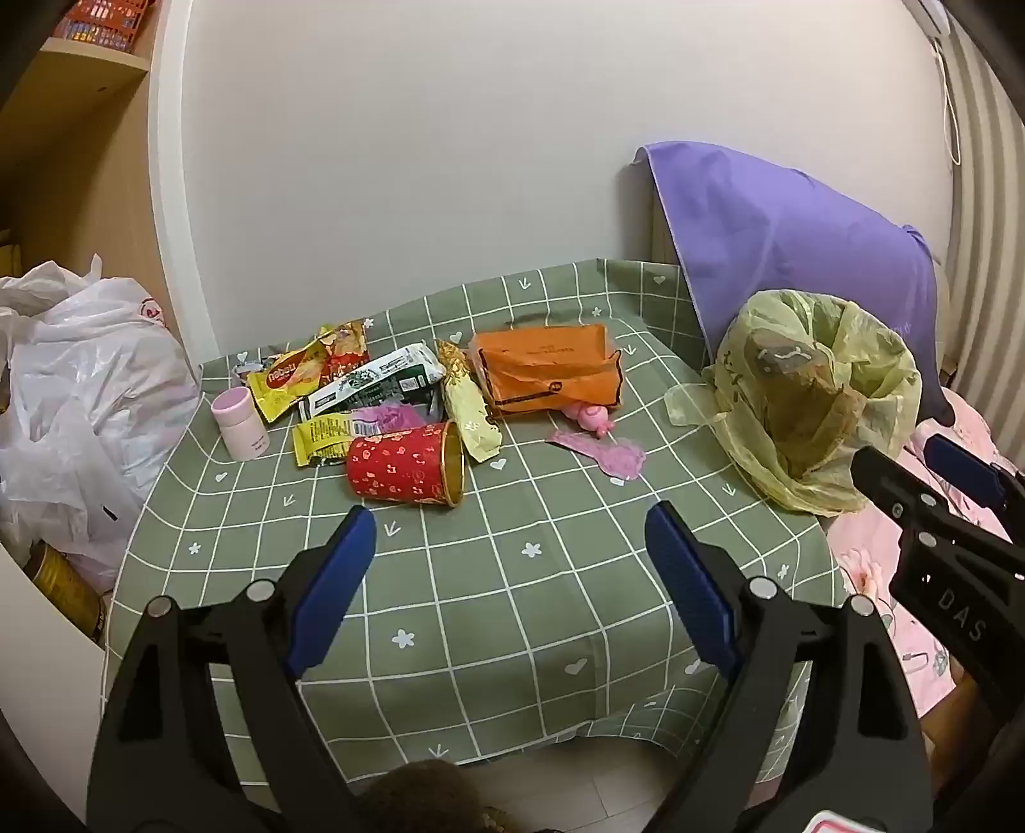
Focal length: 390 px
(1) After the wrist spins the camera half a turn around its viewing axis, where would the pink wrapper be relative to the small pink bottle near column 239, row 423: left or right?
Solution: left
(2) If the red paper cup slid steadily leftward across the picture while the pink wrapper stayed put, would their side-to-side gap shrink at first?
Solution: no
(3) Which would need the larger protective sleeve, the small pink bottle near column 239, row 423 or the orange bag near column 551, row 375?
Solution: the orange bag
(4) For someone standing behind the camera and facing the same way, is the small pink bottle near column 239, row 423 to their right or left of the red paper cup?
Solution: left
